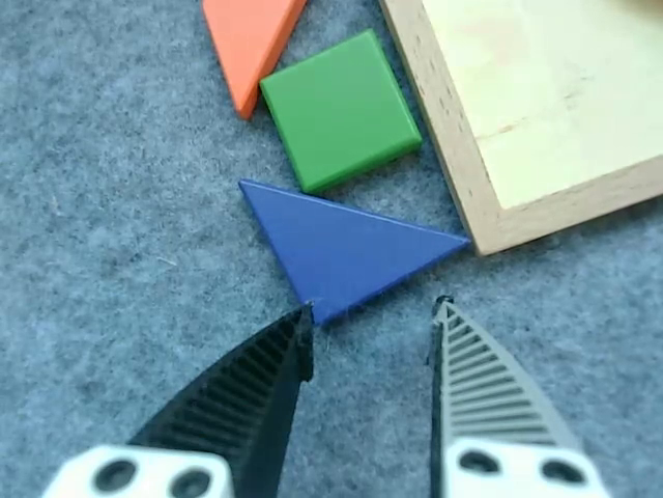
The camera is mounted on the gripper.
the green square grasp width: 0.035 metres
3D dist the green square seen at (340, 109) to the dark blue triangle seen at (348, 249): 0.038 metres
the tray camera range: 0.122 metres
